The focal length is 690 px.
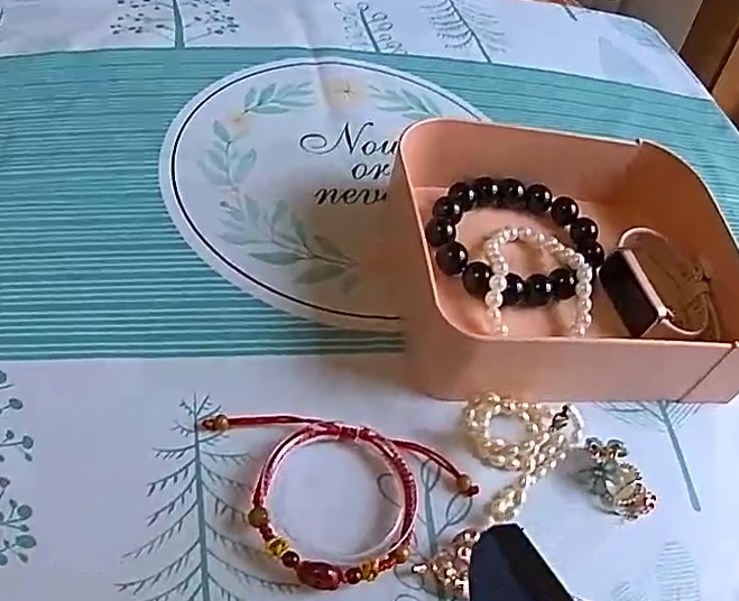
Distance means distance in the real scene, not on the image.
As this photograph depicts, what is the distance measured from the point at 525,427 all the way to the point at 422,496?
57 mm

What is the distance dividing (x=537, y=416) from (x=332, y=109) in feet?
0.69

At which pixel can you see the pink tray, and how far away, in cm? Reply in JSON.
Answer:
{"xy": [565, 369], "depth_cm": 27.3}

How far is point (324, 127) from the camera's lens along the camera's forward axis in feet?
1.24

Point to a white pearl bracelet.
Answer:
(537, 285)

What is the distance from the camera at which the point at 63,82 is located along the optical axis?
366 mm

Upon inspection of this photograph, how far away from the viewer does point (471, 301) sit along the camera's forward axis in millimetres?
317

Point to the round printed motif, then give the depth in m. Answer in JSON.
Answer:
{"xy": [274, 184], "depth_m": 0.341}

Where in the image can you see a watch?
[661,290]

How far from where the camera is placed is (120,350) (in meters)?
0.27

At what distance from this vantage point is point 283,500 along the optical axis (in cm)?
24.3

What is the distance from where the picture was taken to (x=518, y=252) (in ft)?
1.12

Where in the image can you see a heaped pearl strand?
[520, 447]

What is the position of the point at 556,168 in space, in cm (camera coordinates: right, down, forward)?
(10.3, -7.0, 35.9)

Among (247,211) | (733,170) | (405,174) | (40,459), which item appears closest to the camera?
(40,459)

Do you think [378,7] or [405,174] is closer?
[405,174]

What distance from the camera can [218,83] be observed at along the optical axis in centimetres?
38.7

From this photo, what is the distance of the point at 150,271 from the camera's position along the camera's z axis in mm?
294

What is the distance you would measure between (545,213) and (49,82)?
0.961 ft

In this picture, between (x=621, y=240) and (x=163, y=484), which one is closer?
(x=163, y=484)

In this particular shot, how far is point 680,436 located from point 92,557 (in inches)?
10.24

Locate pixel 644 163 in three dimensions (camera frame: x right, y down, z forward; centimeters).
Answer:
(15.7, -7.7, 36.1)

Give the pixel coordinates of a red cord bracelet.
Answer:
(330,515)
